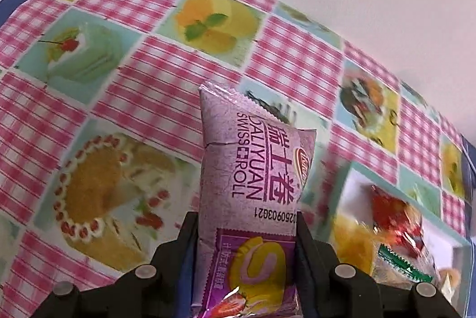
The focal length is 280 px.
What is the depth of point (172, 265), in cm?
7.9
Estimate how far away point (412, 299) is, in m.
0.061
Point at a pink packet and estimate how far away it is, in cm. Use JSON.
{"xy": [256, 159], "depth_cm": 9.7}
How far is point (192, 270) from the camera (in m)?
0.087
